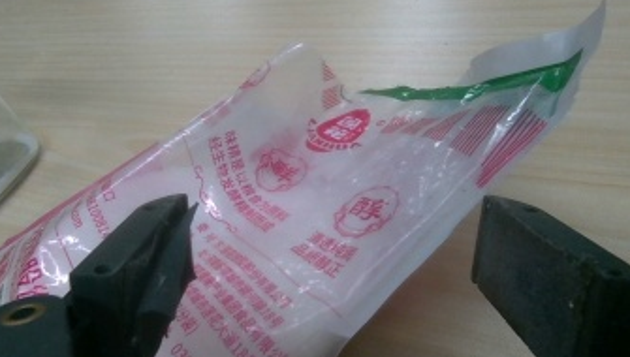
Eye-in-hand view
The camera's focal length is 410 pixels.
Input: Say the depth of the bag at column 320, row 209. Tell me briefly.
Output: Around 12.6 centimeters.
Input: For the spot at column 222, row 185 and the spot at column 157, row 134, which is farther from the camera? Tell me briefly.
Output: It would be the spot at column 157, row 134.
Input: Need the closer of the spot at column 149, row 230 and the spot at column 36, row 247 to the camera. Tell me briefly.
Output: It's the spot at column 149, row 230.
Input: Give me the direct distance from the spot at column 157, row 134 to the bag at column 320, row 209. Tell me briefly.
Output: 14.6 centimeters or so.
